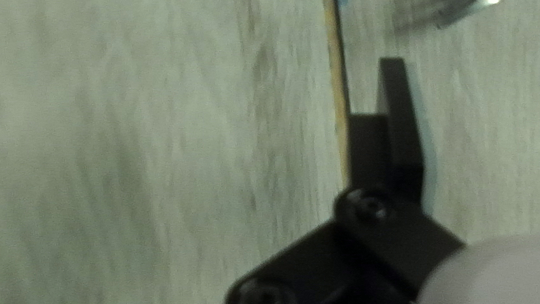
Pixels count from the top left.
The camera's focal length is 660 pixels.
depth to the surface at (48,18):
16.2 centimetres
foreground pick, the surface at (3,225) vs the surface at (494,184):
the surface at (3,225)
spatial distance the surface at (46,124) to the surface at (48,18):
2.8 centimetres
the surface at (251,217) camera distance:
22.0 centimetres
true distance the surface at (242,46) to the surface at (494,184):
13.5 centimetres
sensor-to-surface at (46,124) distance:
17.5 centimetres
